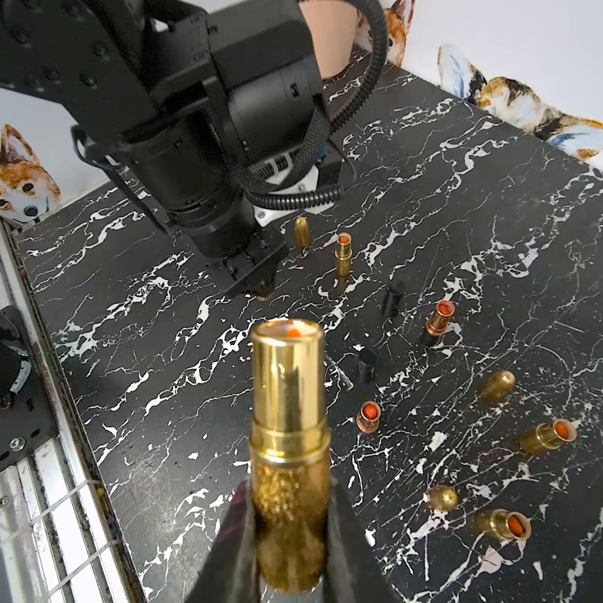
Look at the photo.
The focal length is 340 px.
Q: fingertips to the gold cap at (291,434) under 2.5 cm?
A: no
